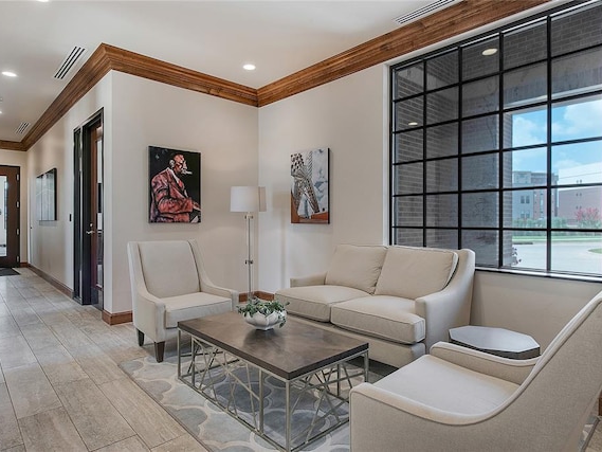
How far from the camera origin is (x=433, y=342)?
2765 mm

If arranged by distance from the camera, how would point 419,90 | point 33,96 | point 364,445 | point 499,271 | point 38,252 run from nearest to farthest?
point 364,445, point 499,271, point 419,90, point 33,96, point 38,252

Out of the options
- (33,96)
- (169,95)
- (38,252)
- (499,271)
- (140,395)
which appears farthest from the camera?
(38,252)

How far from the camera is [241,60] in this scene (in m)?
4.40

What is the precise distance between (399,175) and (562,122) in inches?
56.2

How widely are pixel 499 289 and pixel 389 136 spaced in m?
1.78

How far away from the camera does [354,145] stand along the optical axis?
4226mm

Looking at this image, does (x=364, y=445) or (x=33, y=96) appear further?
(x=33, y=96)

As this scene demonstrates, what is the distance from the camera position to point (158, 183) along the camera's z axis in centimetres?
443

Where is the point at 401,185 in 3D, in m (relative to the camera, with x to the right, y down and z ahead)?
(1.02, -0.41, 3.98)

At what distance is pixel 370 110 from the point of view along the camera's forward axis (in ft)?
13.4

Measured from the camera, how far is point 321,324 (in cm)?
324

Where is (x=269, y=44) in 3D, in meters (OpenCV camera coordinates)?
(-0.33, -1.87, 4.01)

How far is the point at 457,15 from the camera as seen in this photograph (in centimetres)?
334

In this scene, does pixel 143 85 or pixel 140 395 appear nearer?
pixel 140 395

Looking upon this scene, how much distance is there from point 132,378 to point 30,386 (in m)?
0.67

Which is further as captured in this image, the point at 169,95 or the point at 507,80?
the point at 169,95

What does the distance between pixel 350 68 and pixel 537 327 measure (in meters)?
3.04

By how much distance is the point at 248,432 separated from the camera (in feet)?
6.86

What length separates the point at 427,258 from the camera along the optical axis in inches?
129

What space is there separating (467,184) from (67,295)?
553 cm

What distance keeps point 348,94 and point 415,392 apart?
3433mm

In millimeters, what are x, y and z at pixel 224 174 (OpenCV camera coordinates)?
(-1012, -687, 5141)
